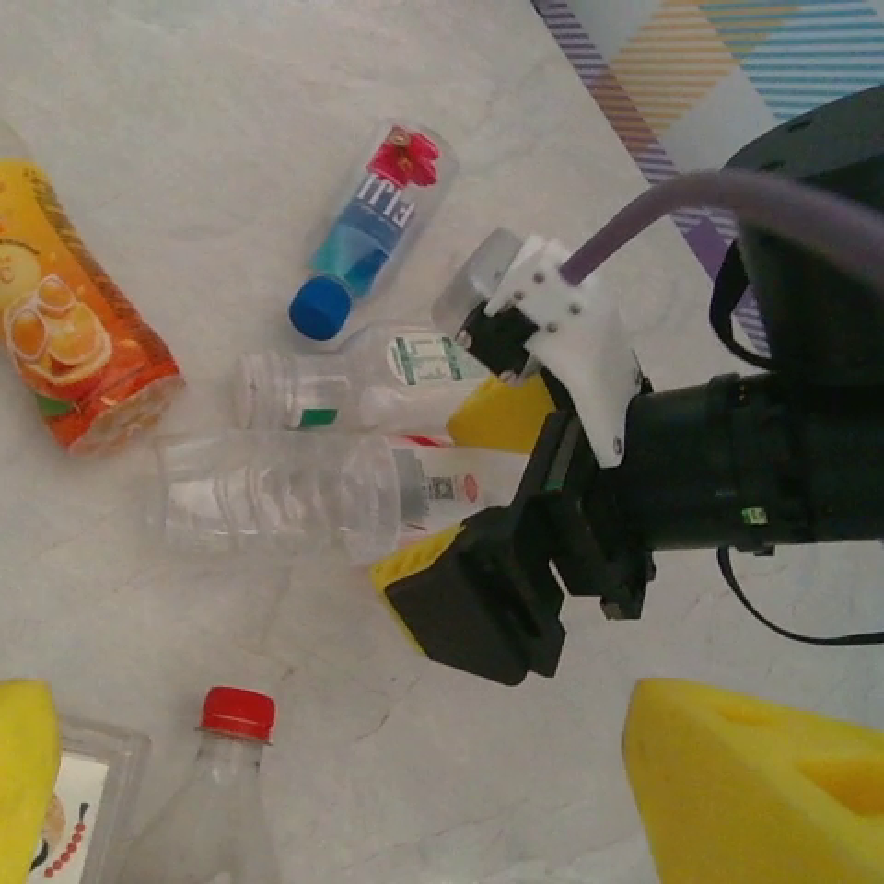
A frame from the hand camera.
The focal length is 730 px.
Would a sideways shift to the camera's right take the gripper away from or toward the orange-capped bottle at pixel (102, 376)? Answer: away from
Would pulling the orange-capped bottle at pixel (102, 376) to the left bring it closer to the centre of the photo? Answer: no
